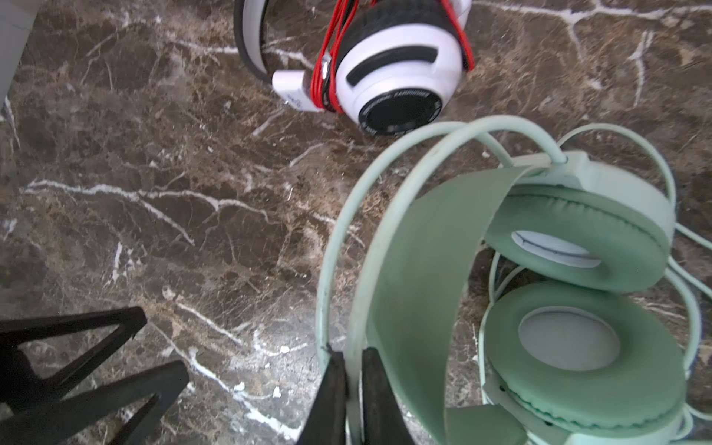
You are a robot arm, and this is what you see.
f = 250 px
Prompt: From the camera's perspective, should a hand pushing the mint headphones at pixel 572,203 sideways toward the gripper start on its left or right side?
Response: right

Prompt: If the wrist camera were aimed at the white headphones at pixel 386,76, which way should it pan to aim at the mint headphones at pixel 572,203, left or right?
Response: right

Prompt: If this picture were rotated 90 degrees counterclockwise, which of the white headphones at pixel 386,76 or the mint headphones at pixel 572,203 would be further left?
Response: the white headphones

